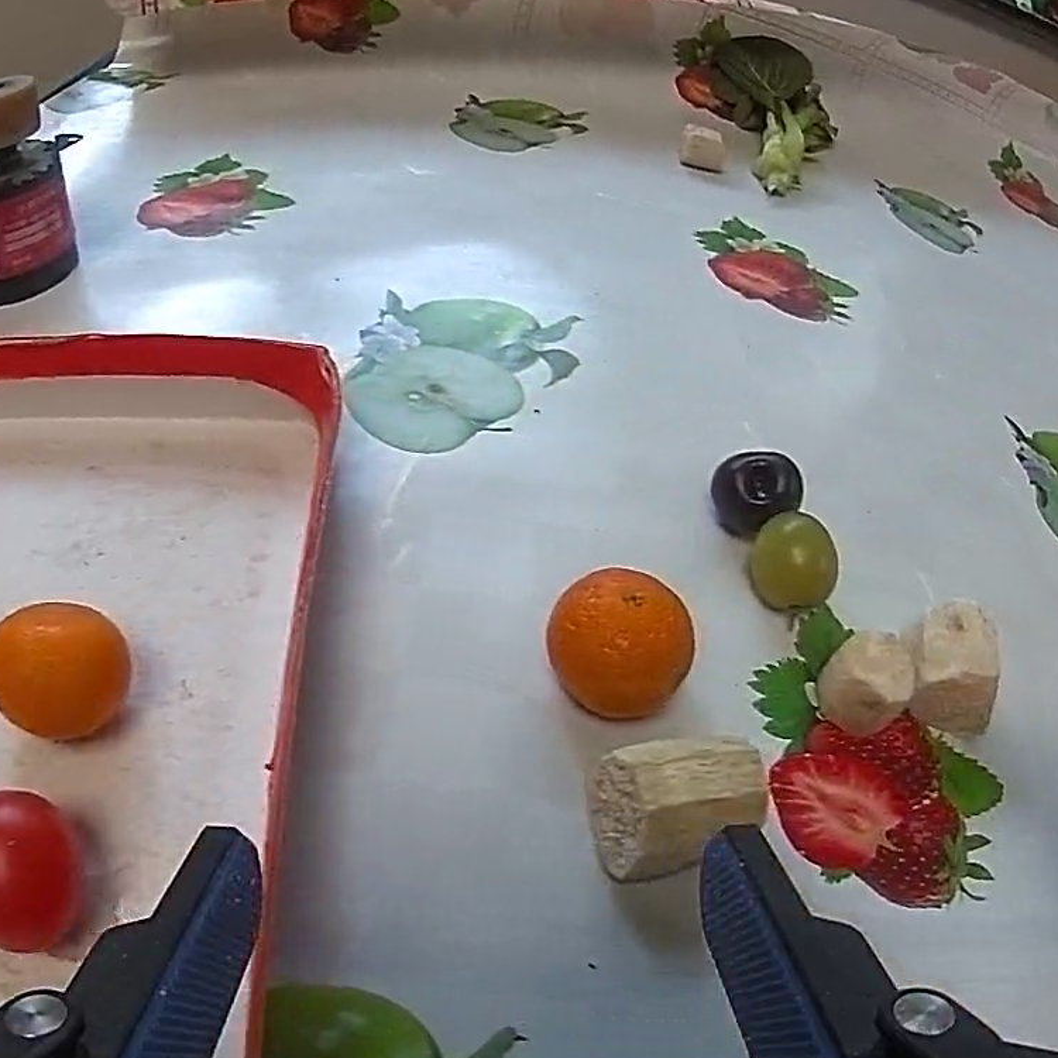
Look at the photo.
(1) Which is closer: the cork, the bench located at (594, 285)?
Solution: The cork is the nearer one.
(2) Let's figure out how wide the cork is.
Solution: About 4.0 cm, judging by the image.
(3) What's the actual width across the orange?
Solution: Roughly 3.6 cm.
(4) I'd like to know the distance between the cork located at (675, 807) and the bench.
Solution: About 24.1 cm apart.
